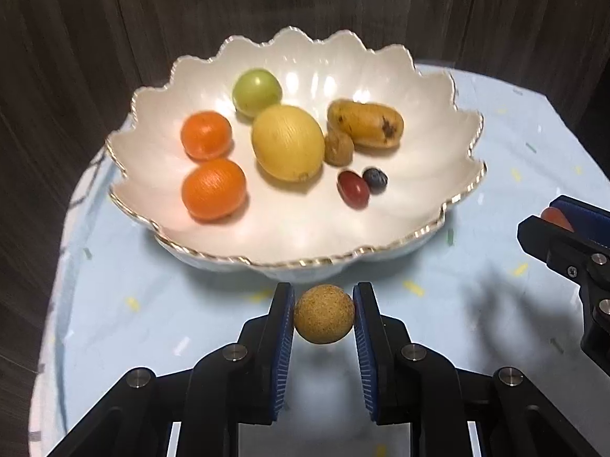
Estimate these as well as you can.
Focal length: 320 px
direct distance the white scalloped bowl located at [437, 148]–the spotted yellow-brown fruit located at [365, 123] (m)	0.063
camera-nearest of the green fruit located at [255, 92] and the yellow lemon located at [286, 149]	yellow lemon
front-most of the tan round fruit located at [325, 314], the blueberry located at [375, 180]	tan round fruit
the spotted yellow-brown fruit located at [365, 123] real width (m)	0.039
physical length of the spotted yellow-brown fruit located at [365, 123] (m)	0.065
